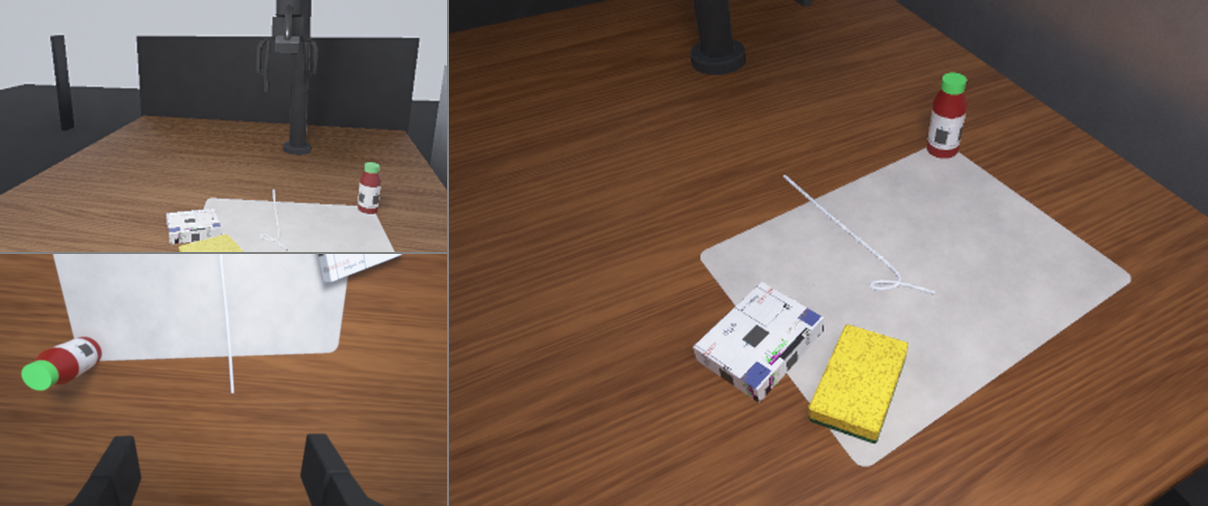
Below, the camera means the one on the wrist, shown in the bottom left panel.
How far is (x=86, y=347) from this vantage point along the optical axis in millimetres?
330

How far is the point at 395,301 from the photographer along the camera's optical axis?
34.7cm

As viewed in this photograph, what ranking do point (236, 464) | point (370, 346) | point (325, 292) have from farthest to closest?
point (236, 464), point (370, 346), point (325, 292)

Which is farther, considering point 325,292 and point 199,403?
point 199,403

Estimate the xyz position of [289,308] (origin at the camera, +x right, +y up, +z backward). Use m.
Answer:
(0.091, 0.100, -0.348)

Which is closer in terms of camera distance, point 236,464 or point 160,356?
point 160,356

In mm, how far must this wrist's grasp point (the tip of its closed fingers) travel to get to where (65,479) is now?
468

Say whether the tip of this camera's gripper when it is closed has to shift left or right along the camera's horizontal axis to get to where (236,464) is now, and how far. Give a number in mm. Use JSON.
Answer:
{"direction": "right", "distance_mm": 24}

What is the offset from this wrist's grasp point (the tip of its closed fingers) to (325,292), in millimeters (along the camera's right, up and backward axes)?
(140, 152, -234)

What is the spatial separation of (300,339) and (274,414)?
0.13m

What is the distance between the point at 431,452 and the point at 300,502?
0.25 metres

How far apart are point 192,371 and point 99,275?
0.18 meters

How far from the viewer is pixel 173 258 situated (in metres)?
0.32

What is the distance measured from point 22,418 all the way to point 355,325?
1.759ft

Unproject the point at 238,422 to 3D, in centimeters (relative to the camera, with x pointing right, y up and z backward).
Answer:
(2.5, -7.0, -41.3)

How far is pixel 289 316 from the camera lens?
13.86 inches

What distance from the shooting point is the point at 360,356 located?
37.6 centimetres

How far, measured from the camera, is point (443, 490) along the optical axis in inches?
18.72

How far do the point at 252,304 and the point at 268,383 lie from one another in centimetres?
12.1

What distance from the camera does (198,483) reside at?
1.504 feet

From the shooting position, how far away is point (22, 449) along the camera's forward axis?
0.42 meters

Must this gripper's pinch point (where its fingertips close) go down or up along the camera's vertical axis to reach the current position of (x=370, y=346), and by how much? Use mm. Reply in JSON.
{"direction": "up", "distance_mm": 83}

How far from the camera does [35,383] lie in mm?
266

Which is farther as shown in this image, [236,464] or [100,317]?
[236,464]

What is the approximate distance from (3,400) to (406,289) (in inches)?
24.38

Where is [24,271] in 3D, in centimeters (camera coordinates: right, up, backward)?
(-26.0, 14.1, -32.5)

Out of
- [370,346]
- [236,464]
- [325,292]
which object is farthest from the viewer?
[236,464]
